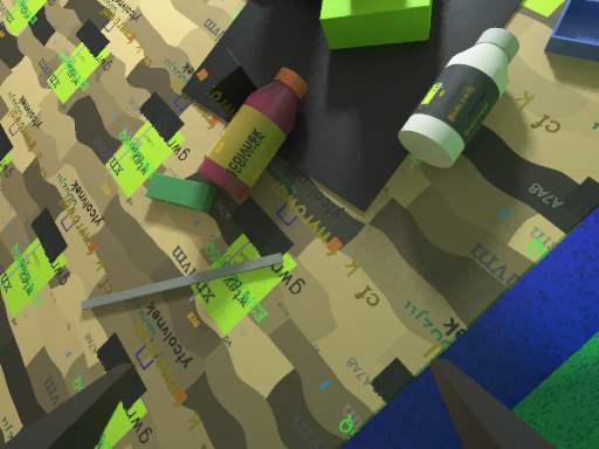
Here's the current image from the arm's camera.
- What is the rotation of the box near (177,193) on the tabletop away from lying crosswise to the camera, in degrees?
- 18 degrees
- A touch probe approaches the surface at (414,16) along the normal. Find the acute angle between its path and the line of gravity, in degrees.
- 90 degrees
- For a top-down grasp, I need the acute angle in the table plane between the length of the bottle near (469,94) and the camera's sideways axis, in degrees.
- 52 degrees
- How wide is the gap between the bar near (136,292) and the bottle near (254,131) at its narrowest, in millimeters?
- 55 millimetres
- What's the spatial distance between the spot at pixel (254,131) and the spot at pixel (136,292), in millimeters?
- 200 millimetres
